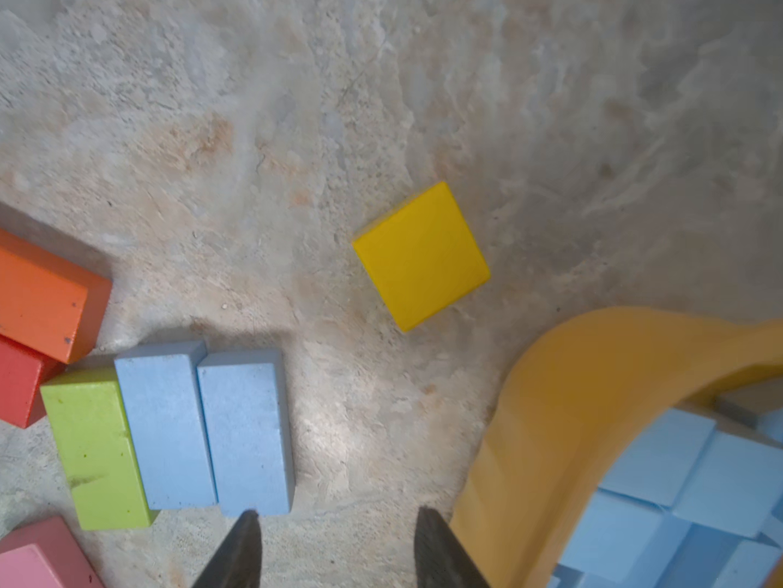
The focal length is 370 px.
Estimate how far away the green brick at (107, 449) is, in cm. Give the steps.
Real size ≈ 3.0 cm
Opposite edges: (62, 462), (132, 442)
Apparent size = √((132 − 62)² + (462 − 442)²) = 73 px
Depth = focal length × real size ÷ apparent size = 370 × 3.0 ÷ 73 = 15.2 cm
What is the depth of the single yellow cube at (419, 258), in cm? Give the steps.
Real size ≈ 3.1 cm
Opposite edges: (375, 285), (470, 229)
Apparent size = √((470 − 375)² + (285 − 229)²) = 110 px
Depth = focal length × real size ÷ apparent size = 370 × 3.1 ÷ 110 = 10.4 cm
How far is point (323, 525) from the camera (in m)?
0.164
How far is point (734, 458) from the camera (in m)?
0.114
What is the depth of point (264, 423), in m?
0.138
